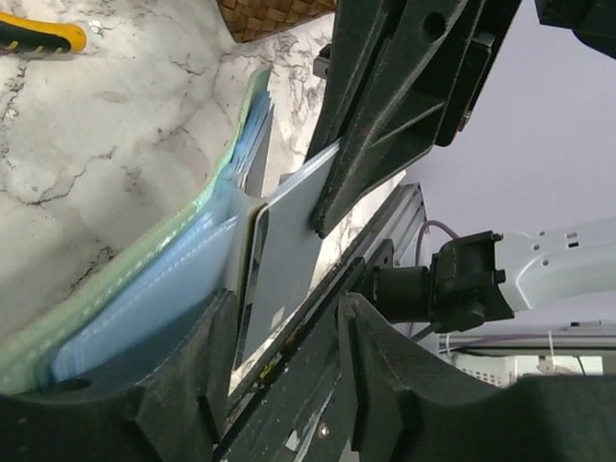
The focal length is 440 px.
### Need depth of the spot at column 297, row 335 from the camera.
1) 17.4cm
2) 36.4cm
2

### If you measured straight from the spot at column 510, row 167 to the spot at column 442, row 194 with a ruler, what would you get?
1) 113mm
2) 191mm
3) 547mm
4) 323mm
1

